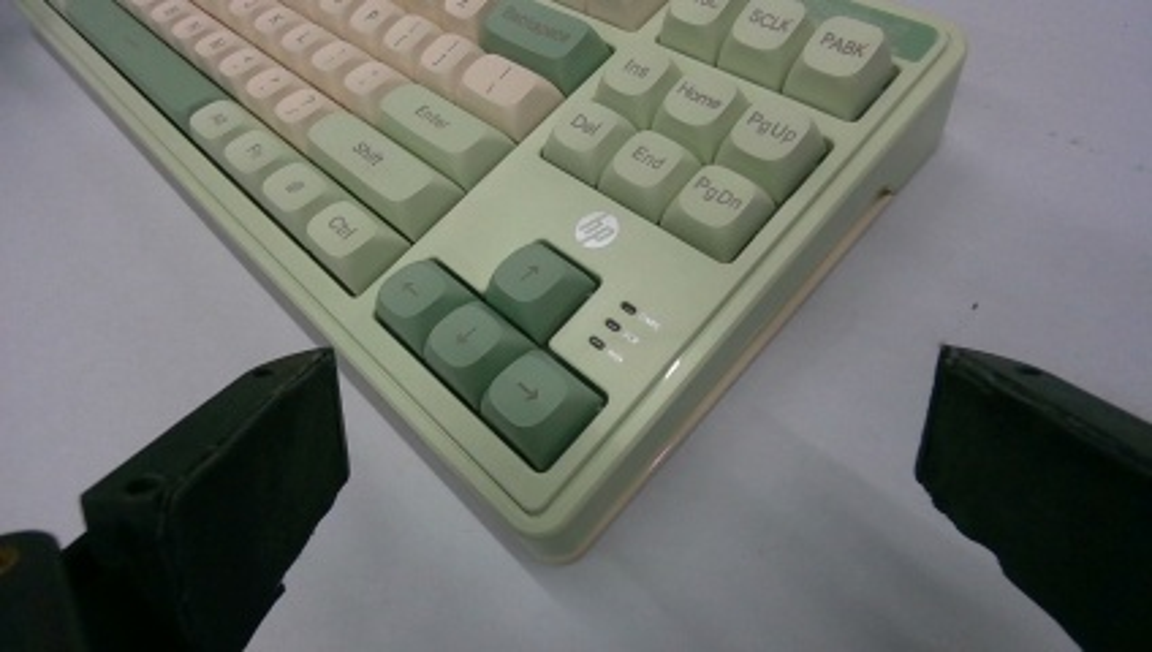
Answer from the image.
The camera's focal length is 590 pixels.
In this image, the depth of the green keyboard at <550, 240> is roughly 0.136 meters.
